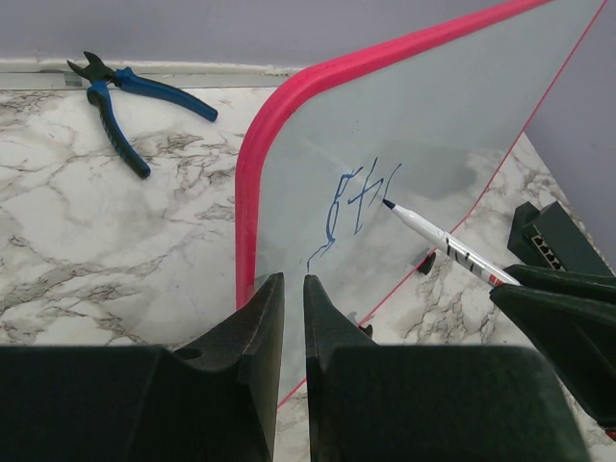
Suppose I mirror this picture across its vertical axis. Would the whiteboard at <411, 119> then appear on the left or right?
left

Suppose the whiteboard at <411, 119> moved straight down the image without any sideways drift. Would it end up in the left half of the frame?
no

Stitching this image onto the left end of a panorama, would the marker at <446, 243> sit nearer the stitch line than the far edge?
yes

